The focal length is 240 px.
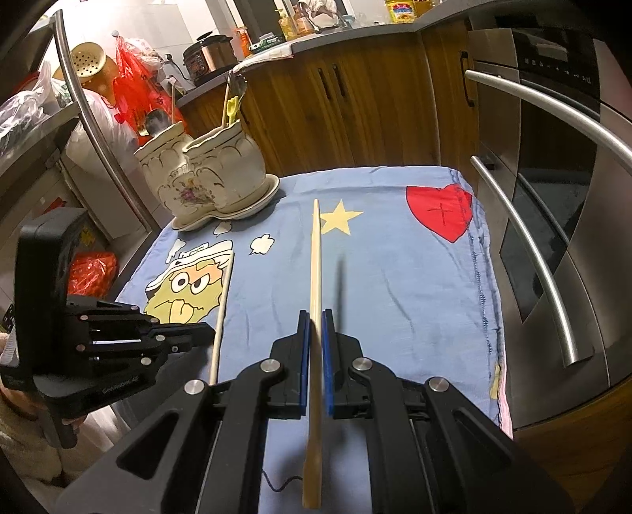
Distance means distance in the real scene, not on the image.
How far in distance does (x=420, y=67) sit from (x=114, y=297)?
124.0 centimetres

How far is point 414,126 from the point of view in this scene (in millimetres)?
874

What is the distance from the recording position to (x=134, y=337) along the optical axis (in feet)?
0.49

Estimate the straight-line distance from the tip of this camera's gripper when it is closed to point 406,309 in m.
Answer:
0.06

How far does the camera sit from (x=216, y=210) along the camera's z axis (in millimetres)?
301

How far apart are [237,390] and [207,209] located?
29.0 centimetres

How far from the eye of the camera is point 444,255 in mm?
168

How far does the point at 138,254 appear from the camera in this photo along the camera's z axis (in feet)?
1.64

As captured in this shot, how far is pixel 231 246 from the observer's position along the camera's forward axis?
0.27m

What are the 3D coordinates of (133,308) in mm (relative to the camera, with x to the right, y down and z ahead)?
(-153, 42, 162)

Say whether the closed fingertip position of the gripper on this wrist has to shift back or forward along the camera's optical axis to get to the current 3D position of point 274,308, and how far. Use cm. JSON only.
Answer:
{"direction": "forward", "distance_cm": 5.9}

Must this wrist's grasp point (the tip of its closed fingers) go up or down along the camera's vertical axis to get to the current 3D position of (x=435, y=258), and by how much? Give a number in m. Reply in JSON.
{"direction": "up", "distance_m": 0.037}

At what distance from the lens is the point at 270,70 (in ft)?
2.59

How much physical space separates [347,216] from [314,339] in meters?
0.16

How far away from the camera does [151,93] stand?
0.68m

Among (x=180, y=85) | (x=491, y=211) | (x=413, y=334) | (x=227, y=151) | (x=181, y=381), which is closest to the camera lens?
(x=413, y=334)

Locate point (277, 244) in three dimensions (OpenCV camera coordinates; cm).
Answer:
(-3.7, -1.5, 24.8)

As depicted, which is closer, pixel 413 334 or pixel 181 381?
pixel 413 334

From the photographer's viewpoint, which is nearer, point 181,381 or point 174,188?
point 181,381

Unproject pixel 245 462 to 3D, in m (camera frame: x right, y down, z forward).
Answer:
(-0.015, 0.045, 0.038)

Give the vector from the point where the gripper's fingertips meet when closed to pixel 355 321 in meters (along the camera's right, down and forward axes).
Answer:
(0.027, 0.005, 0.029)

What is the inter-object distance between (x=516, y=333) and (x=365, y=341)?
15.95 inches

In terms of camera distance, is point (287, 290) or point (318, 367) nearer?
point (318, 367)

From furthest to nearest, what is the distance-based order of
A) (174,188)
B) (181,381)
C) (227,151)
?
(174,188)
(227,151)
(181,381)

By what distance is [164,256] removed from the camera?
0.31m

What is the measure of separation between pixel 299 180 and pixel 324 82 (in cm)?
79.0

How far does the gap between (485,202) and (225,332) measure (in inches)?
25.14
